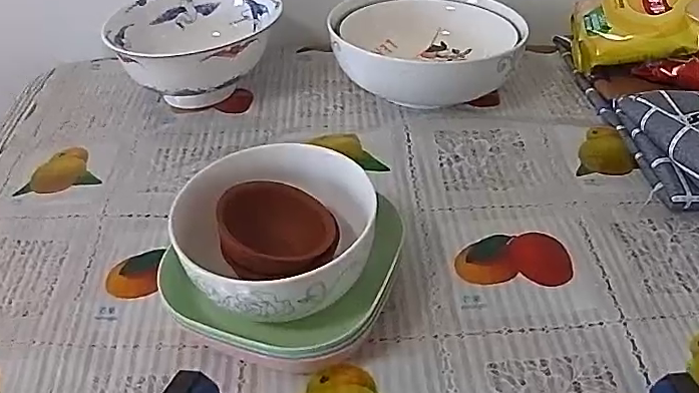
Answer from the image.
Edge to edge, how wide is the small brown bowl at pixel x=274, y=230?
Around 0.071 m, I'd say.
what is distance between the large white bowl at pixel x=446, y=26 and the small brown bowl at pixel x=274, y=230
Looks like 0.381 m.
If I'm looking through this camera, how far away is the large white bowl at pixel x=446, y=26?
The camera is 0.655 m from the large white bowl at pixel x=446, y=26.
